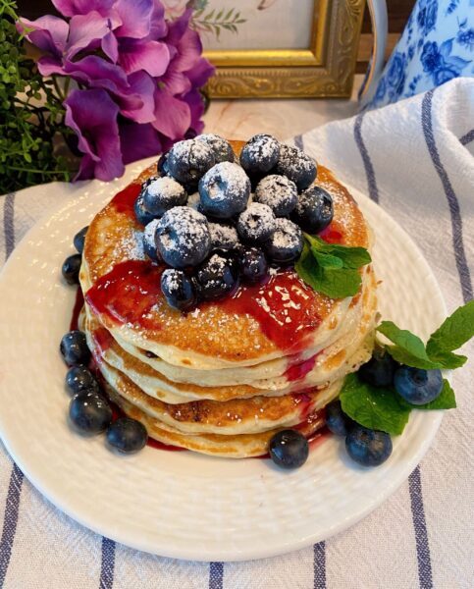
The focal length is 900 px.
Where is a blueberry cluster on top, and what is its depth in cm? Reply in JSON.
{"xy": [227, 214], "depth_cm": 31.3}
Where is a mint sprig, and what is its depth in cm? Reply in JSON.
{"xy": [385, 404], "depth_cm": 34.2}
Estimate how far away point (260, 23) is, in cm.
47.3
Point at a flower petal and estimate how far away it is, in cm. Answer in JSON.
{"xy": [95, 133], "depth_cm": 41.8}
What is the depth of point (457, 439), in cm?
35.8
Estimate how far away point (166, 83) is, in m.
0.44
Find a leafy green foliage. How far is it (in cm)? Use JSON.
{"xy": [331, 267], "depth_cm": 31.6}
